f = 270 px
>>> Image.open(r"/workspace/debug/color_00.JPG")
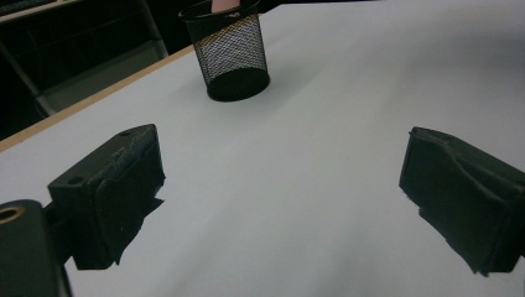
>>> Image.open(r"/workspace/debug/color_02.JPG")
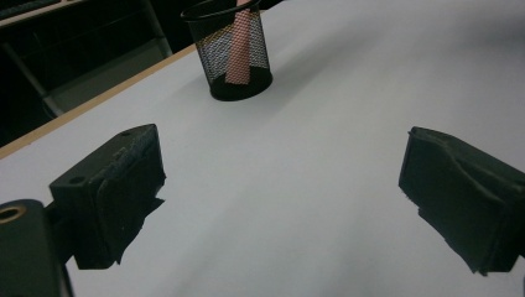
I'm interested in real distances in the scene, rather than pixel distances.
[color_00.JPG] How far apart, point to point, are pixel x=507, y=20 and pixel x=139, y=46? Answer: ~1836 millimetres
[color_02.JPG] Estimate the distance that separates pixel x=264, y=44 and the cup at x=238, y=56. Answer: Close to 40 millimetres.
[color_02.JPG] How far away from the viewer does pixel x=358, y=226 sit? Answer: About 167 millimetres from the camera.
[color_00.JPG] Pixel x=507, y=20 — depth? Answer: It's 374 millimetres away.
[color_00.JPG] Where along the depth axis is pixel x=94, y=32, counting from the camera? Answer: I'd say 1551 millimetres.
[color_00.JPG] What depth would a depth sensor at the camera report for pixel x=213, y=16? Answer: About 264 millimetres.
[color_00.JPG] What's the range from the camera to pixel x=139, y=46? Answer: Around 1730 millimetres.
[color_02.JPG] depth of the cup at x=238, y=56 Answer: The camera is 295 millimetres from the cup at x=238, y=56.
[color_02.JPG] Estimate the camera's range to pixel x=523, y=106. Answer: Roughly 221 millimetres.
